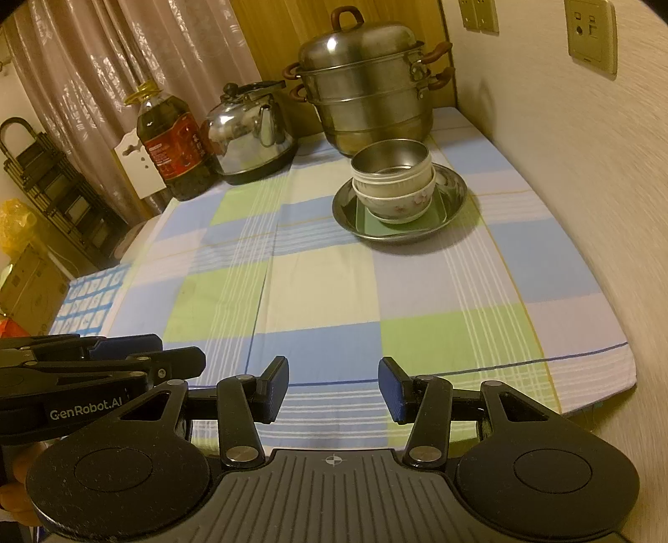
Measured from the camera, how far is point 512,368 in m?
0.273

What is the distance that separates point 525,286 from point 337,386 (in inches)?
9.98

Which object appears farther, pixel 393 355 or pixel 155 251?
pixel 155 251

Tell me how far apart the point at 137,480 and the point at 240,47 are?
5.872ft

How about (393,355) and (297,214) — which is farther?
(297,214)

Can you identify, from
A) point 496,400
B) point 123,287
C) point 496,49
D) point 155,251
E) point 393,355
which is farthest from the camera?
point 155,251

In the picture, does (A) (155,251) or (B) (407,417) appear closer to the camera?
(B) (407,417)

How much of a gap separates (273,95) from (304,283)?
20.81 inches

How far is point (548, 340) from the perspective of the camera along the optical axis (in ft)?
0.905

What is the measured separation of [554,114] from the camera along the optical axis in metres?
0.299

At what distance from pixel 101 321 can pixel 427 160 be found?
4.207 feet

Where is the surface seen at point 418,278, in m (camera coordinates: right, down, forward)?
(0.109, -0.014, 0.386)

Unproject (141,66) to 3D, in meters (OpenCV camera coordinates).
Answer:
(-1.065, -1.240, 1.155)

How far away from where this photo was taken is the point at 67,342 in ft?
0.512

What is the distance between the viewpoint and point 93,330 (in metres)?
1.000

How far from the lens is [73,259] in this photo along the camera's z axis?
161.9 centimetres

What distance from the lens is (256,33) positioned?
22.61 inches

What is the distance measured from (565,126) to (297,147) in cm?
63.4

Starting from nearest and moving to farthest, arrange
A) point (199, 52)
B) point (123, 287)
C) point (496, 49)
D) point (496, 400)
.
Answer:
point (496, 400)
point (496, 49)
point (123, 287)
point (199, 52)

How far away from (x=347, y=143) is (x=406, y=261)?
341mm

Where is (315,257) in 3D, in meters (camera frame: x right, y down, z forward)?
(-0.027, -0.047, 0.468)

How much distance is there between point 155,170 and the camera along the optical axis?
143.2 cm

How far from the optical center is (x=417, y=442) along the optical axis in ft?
0.198
